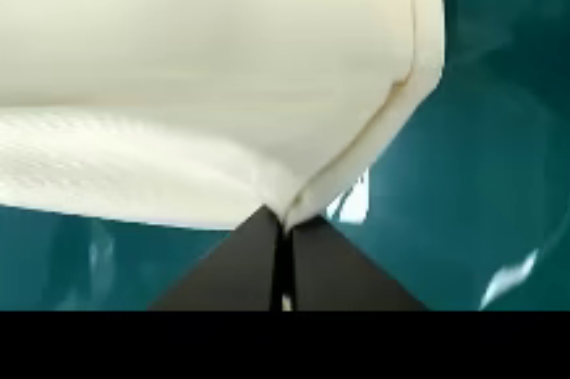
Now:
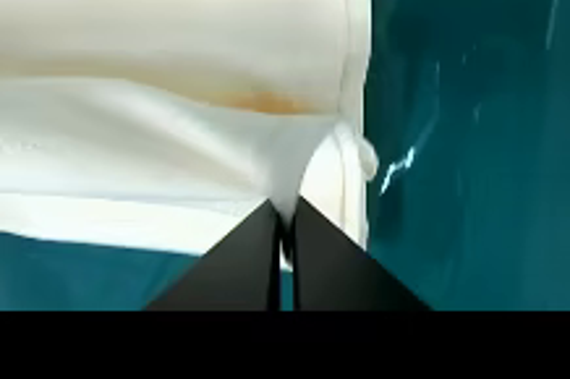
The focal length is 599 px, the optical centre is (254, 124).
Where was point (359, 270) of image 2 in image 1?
on the gripper
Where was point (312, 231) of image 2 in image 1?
on the gripper
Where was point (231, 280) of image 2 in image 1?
on the gripper
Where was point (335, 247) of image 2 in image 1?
on the gripper
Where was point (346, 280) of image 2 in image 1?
on the gripper
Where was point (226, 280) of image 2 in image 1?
on the gripper
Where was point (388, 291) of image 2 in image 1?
on the gripper
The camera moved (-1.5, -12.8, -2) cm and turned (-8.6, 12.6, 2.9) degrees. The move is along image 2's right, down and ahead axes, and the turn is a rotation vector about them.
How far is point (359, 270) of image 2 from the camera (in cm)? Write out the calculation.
In image 1: it moves with the camera, so can't triangulate
Depth ~ 12.1 cm
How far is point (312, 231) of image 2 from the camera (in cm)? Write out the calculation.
In image 1: it moves with the camera, so can't triangulate
Depth ~ 14.1 cm
